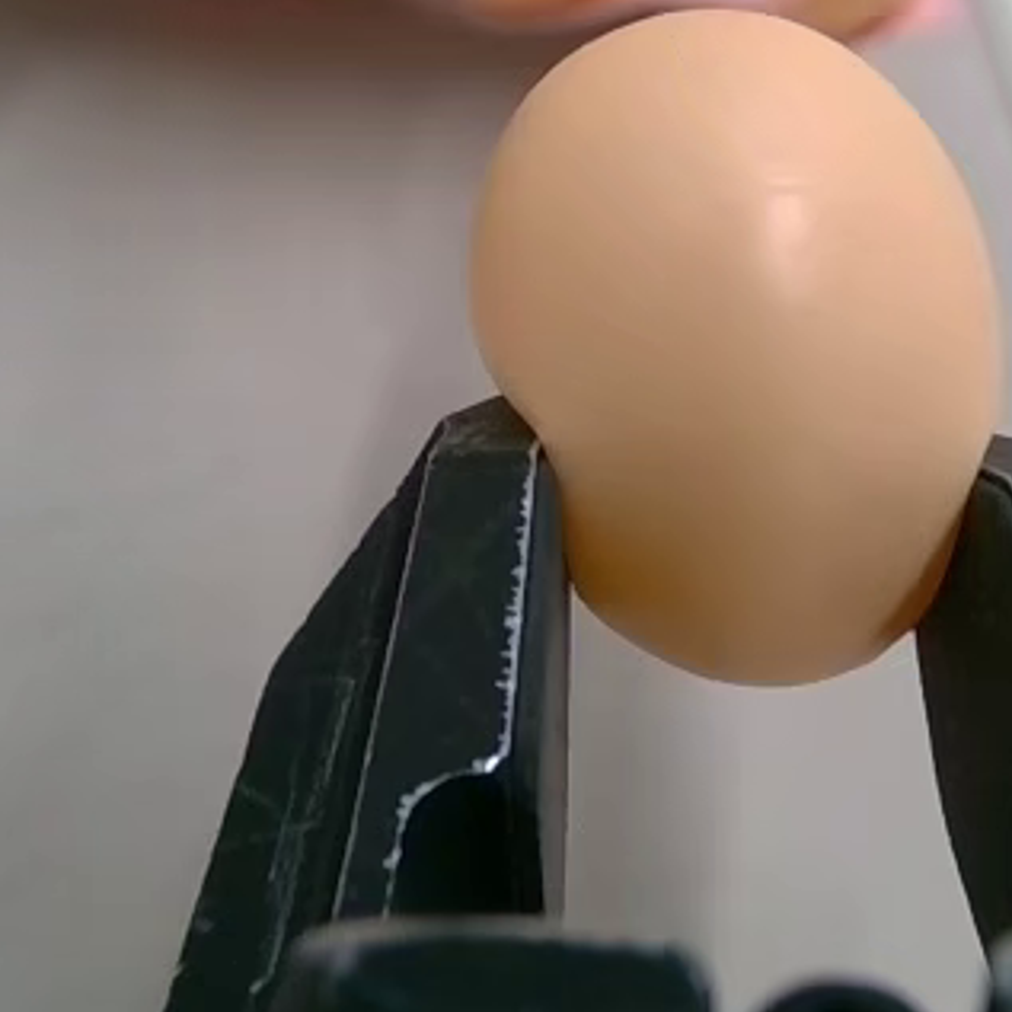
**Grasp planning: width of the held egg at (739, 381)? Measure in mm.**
Around 33 mm

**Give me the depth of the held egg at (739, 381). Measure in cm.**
Around 7.7 cm

